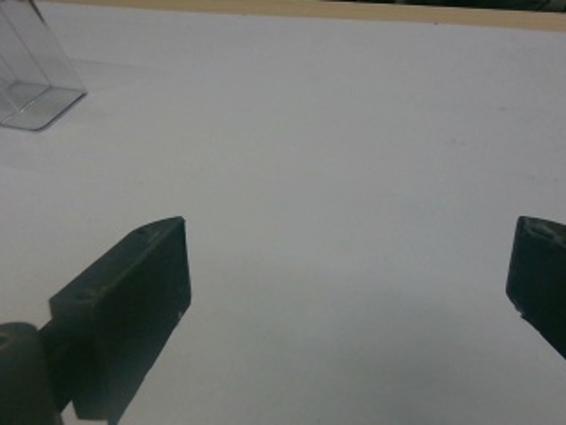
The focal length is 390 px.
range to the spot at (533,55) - 11.4 inches
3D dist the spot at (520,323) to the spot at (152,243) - 6.2 inches
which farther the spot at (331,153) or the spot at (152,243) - The spot at (331,153)
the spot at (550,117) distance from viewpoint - 9.5 inches
